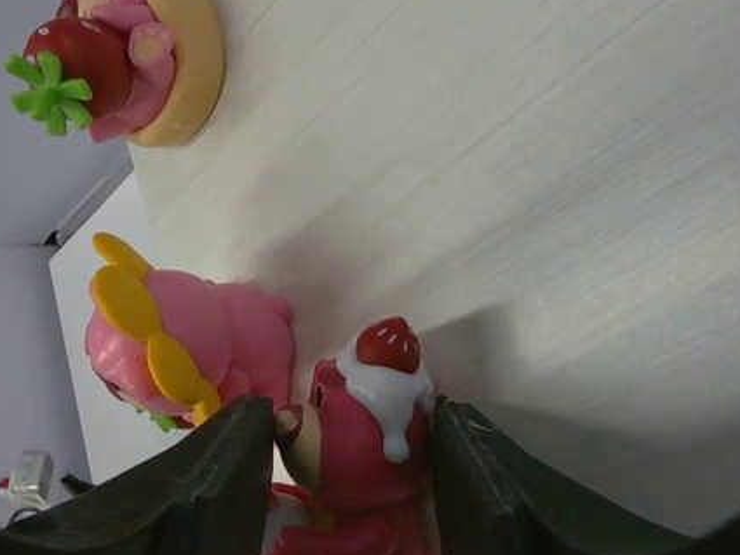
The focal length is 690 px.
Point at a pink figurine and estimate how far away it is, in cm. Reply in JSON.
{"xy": [354, 442], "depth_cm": 12.8}
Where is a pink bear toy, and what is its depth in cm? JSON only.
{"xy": [180, 343], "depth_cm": 14.3}
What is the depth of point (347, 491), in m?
0.128
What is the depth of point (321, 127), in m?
0.182
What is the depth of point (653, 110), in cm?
12.3
